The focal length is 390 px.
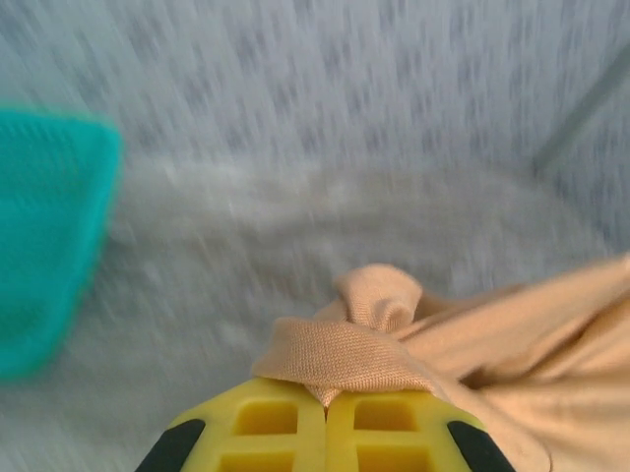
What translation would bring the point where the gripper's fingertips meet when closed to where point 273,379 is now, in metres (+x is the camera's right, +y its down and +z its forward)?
(-0.011, -0.006, -0.014)

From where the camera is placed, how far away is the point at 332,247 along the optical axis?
499mm

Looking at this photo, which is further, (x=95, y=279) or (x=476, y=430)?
(x=95, y=279)

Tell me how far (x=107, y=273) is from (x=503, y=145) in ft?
2.402

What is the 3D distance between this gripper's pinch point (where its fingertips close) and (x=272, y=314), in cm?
32.6

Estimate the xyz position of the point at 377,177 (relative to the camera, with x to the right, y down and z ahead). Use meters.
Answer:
(0.094, -0.096, 0.630)

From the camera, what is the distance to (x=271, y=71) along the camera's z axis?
49.3 centimetres

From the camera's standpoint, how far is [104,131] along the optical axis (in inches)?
14.88

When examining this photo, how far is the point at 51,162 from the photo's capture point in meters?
0.396

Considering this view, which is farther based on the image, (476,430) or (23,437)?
(23,437)

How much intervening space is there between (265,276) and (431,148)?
0.428 m

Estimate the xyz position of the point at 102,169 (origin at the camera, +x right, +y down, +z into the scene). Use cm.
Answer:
(-19.4, -6.0, 34.3)

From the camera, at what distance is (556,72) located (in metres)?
0.664

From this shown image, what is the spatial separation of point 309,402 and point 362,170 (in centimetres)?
58.5

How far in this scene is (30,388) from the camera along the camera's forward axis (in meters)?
0.308

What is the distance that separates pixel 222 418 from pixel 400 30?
1.814 ft

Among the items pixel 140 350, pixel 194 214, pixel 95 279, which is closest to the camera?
pixel 140 350

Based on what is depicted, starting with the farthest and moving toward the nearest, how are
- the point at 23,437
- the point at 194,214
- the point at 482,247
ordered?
the point at 482,247, the point at 194,214, the point at 23,437

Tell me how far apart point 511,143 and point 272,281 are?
23.77 inches

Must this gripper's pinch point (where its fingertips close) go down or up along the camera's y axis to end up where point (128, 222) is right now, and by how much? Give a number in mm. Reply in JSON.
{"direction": "up", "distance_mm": 51}

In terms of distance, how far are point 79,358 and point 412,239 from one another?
0.418 m

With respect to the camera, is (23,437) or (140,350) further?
(140,350)

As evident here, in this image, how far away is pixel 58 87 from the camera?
42.3cm

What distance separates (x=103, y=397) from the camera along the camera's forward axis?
0.317m

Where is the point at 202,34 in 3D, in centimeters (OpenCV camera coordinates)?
(-13.3, -22.8, 43.3)

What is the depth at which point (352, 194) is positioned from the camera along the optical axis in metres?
0.583

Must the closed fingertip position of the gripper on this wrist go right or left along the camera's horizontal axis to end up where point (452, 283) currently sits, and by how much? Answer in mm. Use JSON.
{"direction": "right", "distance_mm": 175}
